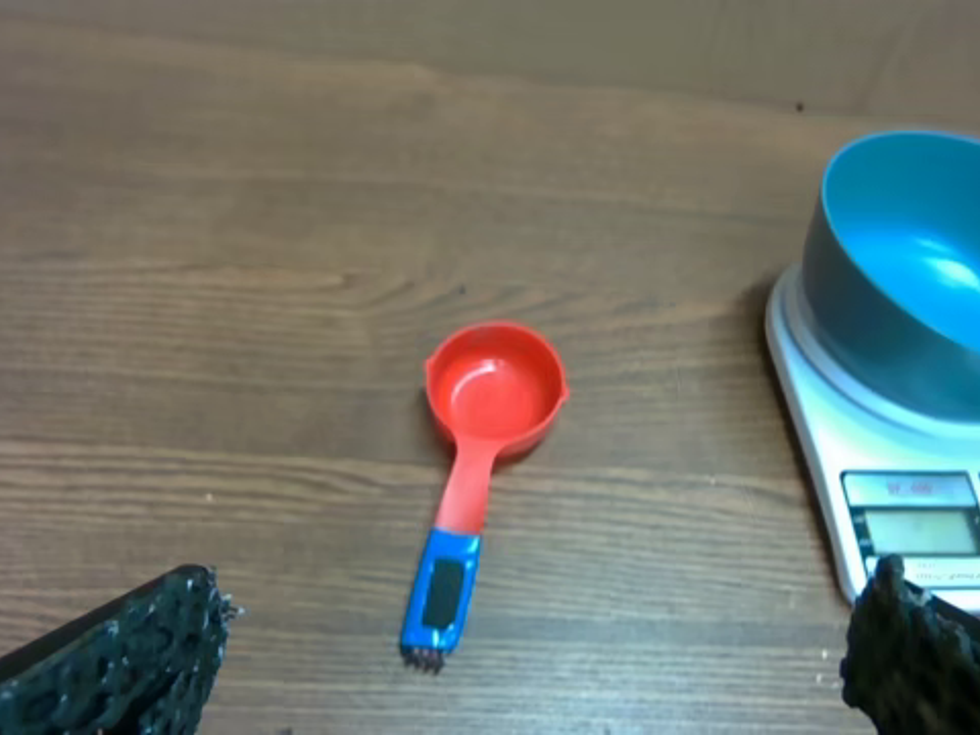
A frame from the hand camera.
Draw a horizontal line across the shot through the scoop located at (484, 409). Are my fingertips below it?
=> Yes.
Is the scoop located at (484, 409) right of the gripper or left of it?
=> Left for the scoop located at (484, 409).
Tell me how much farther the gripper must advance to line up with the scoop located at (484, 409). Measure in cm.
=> Estimated 21.2cm.
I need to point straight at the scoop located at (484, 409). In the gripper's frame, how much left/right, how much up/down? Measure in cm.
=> It's 3.0cm left and 8.9cm down in the gripper's frame.
